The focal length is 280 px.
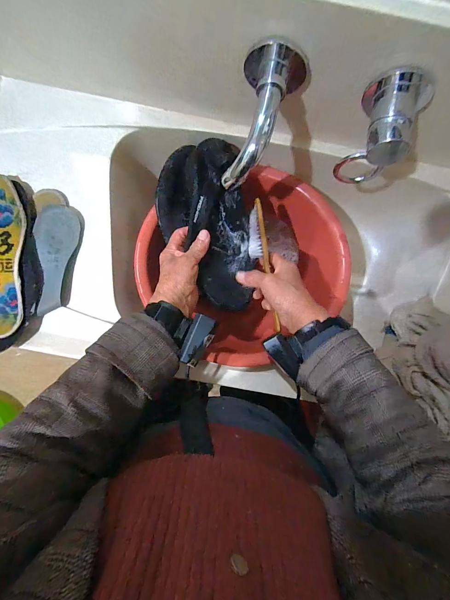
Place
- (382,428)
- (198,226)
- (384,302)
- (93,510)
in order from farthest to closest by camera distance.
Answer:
(384,302) → (198,226) → (382,428) → (93,510)

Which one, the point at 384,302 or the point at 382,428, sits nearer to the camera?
the point at 382,428

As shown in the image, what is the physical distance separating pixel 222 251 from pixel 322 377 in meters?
0.239

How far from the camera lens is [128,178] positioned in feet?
1.862

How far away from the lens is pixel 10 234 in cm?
42.2

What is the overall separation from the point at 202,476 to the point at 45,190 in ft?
1.501

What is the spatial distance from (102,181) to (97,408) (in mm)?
342

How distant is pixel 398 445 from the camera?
0.280 meters

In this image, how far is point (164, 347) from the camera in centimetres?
34.2

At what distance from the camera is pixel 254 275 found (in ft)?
1.392

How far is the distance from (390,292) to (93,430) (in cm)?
55.1

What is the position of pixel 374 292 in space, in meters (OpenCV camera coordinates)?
(0.314, -0.015, 0.585)

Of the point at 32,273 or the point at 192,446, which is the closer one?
the point at 192,446

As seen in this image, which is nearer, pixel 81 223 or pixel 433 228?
pixel 81 223

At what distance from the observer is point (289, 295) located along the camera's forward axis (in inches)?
14.98

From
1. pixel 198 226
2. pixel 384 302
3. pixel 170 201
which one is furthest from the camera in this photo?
pixel 384 302

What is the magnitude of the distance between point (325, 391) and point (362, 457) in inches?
2.90

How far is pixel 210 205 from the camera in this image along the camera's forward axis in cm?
42.7

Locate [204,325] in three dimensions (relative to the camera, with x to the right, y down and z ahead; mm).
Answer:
(-28, 34, 369)

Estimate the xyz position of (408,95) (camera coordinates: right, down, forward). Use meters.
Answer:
(0.209, -0.234, 0.318)

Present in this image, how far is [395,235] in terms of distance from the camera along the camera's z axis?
54.9 centimetres

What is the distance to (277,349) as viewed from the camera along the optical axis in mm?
383
